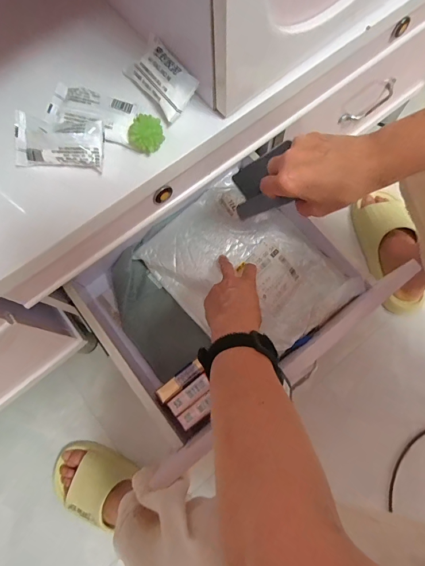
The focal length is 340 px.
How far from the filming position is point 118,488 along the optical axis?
1.779ft

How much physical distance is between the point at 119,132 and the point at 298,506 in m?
0.340

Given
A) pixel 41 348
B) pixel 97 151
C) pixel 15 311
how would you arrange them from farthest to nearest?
1. pixel 41 348
2. pixel 15 311
3. pixel 97 151

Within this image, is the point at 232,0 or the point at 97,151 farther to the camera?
the point at 232,0

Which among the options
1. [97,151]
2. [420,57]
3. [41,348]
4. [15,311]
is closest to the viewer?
[97,151]

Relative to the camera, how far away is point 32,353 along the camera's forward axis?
2.079ft

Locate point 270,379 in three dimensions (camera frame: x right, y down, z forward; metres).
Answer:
(0.045, 0.075, 0.260)

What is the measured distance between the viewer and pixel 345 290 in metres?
0.490

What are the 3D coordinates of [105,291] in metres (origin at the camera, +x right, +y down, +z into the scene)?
(-0.171, 0.014, 0.537)

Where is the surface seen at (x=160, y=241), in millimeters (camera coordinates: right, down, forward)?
(-83, -66, 535)

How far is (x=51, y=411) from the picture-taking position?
63.0 centimetres

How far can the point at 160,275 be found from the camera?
0.549 metres

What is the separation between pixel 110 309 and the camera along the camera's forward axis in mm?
530

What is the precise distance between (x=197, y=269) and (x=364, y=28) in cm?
35.8

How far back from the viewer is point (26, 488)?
0.601 m

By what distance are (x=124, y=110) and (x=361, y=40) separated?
284 mm

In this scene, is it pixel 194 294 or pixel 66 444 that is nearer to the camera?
pixel 194 294

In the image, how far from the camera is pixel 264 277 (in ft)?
1.648

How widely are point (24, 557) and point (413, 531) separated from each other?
0.620 meters

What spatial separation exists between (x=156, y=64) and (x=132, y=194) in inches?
5.36

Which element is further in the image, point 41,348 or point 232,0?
point 41,348

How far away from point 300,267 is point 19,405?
0.563 metres

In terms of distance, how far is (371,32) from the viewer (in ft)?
1.269
